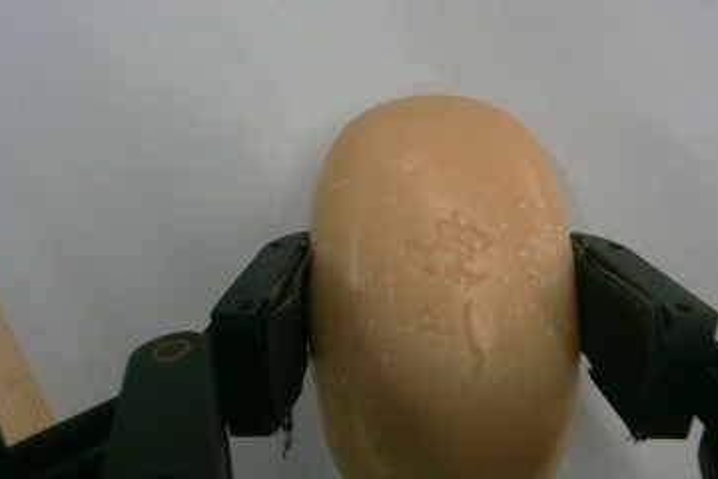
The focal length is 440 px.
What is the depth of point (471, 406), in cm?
7.3
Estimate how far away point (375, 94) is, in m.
0.121
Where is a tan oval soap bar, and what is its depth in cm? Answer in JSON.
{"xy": [443, 318], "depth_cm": 7.5}
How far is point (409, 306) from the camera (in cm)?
7.6
